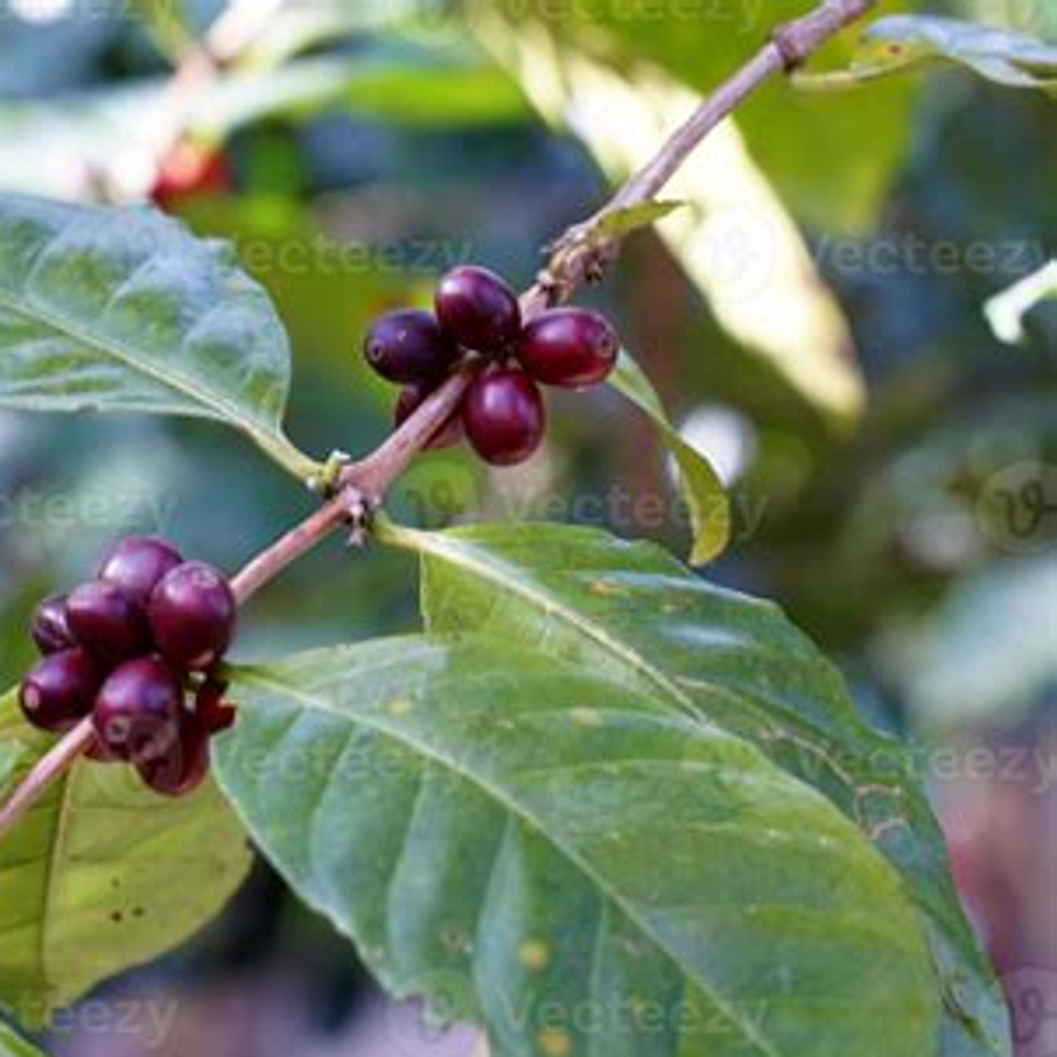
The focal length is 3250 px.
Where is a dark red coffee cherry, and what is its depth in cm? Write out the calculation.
Position in the image: (194, 617)
Endpoints: (190, 670), (194, 561)
Size in pixels = √((194 - 190)² + (670 - 561)²) = 109 px
Physical size ≈ 1.3 cm
Distance = focal length · physical size / size in pixels = 3250 · 1.3 / 109 = 38.8 cm
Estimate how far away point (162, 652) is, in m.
0.40
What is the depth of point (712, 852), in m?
0.36
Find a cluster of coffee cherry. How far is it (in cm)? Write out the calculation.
Position in the image: (138, 663)
Endpoints: (138, 537), (148, 785)
Size in pixels = √((148 - 138)² + (785 - 537)²) = 248 px
Physical size ≈ 3.1 cm
Distance = focal length · physical size / size in pixels = 3250 · 3.1 / 248 = 40.6 cm
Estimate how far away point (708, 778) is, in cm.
36.7
